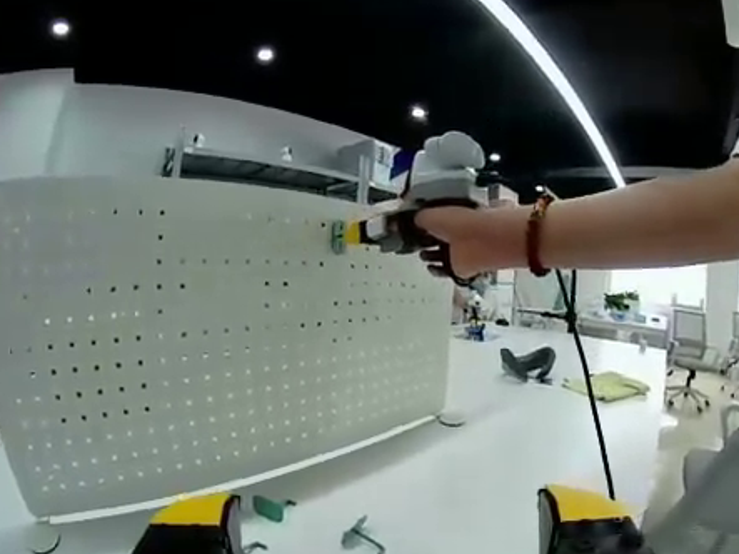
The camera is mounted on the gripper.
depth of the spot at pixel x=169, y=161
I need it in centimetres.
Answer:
224.0
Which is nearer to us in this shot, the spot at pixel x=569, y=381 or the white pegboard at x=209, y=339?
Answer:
white pegboard at x=209, y=339
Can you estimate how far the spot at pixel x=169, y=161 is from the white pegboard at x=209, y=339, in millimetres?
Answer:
2487
